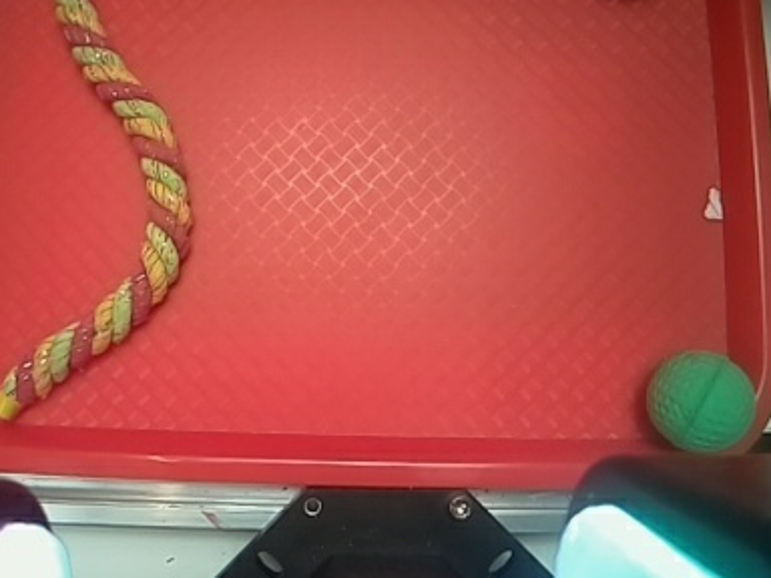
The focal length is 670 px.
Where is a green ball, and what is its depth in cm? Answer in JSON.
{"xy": [703, 402], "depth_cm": 27.1}
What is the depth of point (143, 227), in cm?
30.2
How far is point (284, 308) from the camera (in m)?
0.298
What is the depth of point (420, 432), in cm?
29.3
